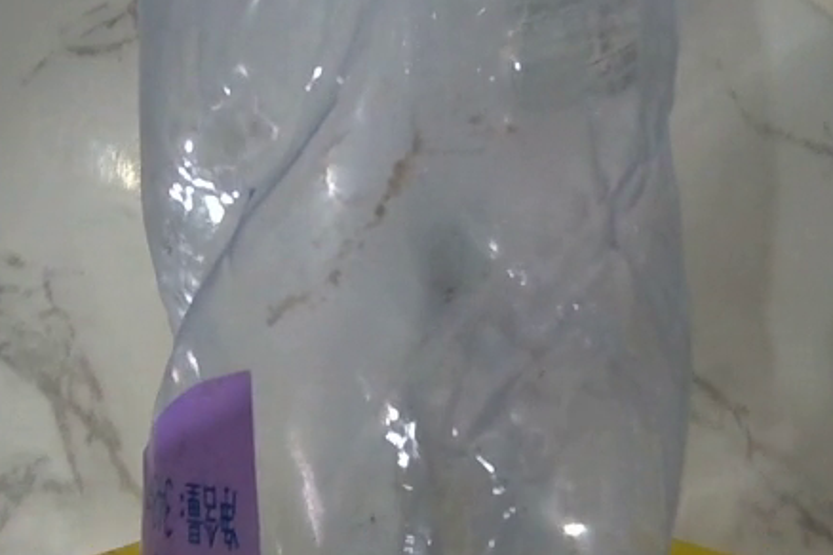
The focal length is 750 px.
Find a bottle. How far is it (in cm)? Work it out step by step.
Position in the image: (409, 46)
Endpoints: (157, 273), (684, 274)
Size in pixels = sqrt((684 - 157)^2 + (274 - 273)^2) = 527 px
True size ≈ 7.6 cm
Distance from the camera = focal length * true size / size in pixels = 750 * 7.6 / 527 = 10.8 cm
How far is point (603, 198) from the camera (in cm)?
10.4
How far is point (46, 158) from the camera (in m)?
0.113
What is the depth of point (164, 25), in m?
0.112
